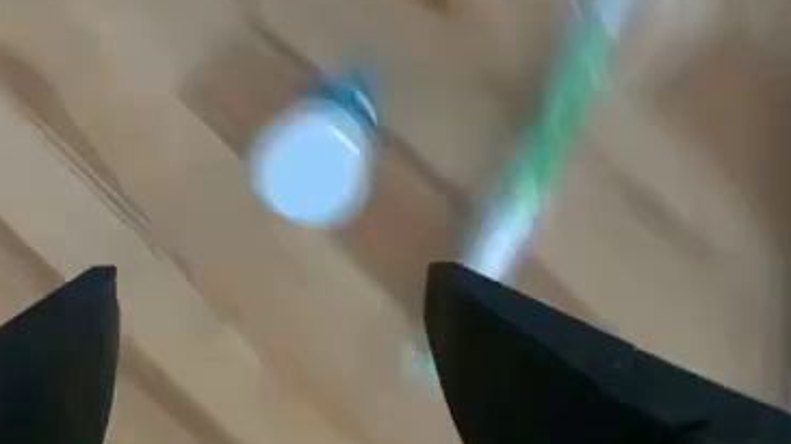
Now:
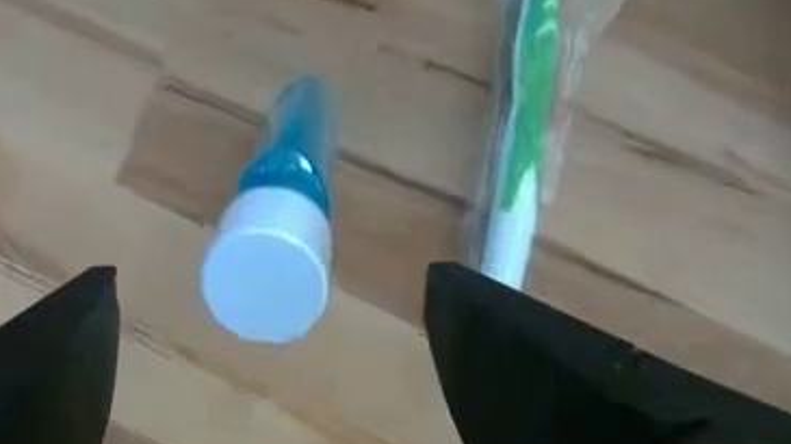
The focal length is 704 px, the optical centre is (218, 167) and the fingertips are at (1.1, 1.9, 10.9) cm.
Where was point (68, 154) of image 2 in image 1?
[142, 58]
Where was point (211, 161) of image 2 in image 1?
[263, 97]
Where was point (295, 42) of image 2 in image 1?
[368, 13]
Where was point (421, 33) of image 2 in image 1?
[478, 37]
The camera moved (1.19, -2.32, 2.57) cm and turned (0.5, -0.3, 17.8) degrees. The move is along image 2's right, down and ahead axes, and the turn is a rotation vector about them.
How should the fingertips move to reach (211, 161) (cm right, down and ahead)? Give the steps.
In image 1: (263, 97)
Lens distortion: small
With the camera's turn undone = (263, 97) rotated by (-0.5, 0.3, -17.8) degrees = (244, 92)
Shift in y = 92 - 161 = -69 px
Pixels from centre = 92 - 167 = -75 px
Depth = (focal length · move down - pixels from centre · move ahead) / shift = (704 · (-2.32) - (-75) · 2.57) / (-69) = (-1633.28 - (-192.75)) / (-69) = -1440.53 / (-69) = 20.9 cm
Right of the camera = (x - centre x) · depth / focal length = (211 - 218) · 20.9 / 704 = -0.2 cm
Down from the camera = (y - centre y) · depth / focal length = (161 - 167) · 20.9 / 704 = -0.2 cm
From the fingertips = (right, down, depth) - fingertips = (-0.2, -0.2, 20.9) - (1.1, 1.9, 10.9) = (-1.3, -2.1, 10.0) cm
Between the fingers? no
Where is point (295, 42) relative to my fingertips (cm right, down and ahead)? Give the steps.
In image 1: (368, 13)
Lens distortion: small
With the camera's turn undone = (368, 13) rotated by (-0.5, 0.3, -17.8) degrees = (318, -20)
Shift in y = -20 - 42 = -62 px
Pixels from centre = -20 - 167 = -187 px
Depth = (focal length · move down - pixels from centre · move ahead) / shift = (704 · (-2.32) - (-187) · 2.57) / (-62) = (-1633.28 - (-480.59)) / (-62) = -1152.69 / (-62) = 18.6 cm
Right of the camera = (x - centre x) · depth / focal length = (295 - 218) · 18.6 / 704 = 2.0 cm
Down from the camera = (y - centre y) · depth / focal length = (42 - 167) · 18.6 / 704 = -3.3 cm
From the fingertips = (right, down, depth) - fingertips = (2.0, -3.3, 18.6) - (1.1, 1.9, 10.9) = (0.9, -5.2, 7.7) cm
Between the fingers? no
